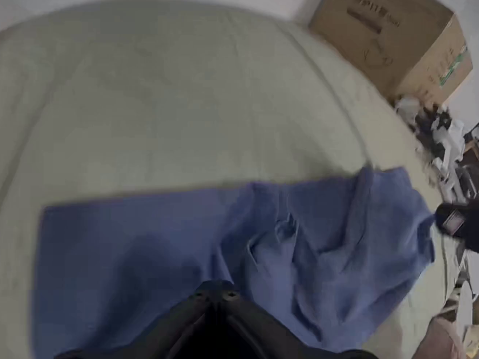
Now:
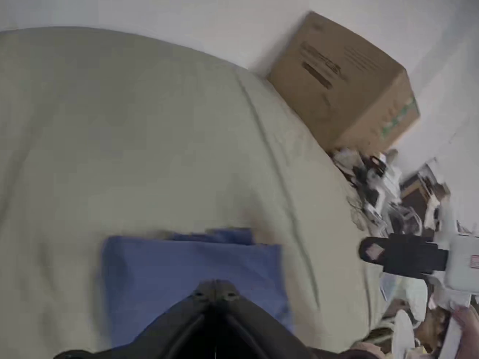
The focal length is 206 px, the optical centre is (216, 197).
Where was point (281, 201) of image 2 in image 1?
[357, 143]
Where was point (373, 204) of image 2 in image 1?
[441, 159]
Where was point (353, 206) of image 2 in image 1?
[422, 160]
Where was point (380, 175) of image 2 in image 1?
[445, 126]
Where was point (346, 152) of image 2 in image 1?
[407, 100]
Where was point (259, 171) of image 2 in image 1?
[328, 110]
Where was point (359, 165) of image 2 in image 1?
[421, 115]
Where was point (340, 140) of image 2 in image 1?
[400, 88]
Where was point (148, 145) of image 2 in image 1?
[196, 79]
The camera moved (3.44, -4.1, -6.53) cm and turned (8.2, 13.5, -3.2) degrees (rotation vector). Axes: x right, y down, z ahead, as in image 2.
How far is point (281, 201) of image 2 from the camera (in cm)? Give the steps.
Same point in image 1: (357, 143)
Lens distortion: too large to triangulate
Estimated depth ≈ 41.1 cm
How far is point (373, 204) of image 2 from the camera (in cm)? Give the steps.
Same point in image 1: (441, 159)
Lens distortion: too large to triangulate
Estimated depth ≈ 63.8 cm
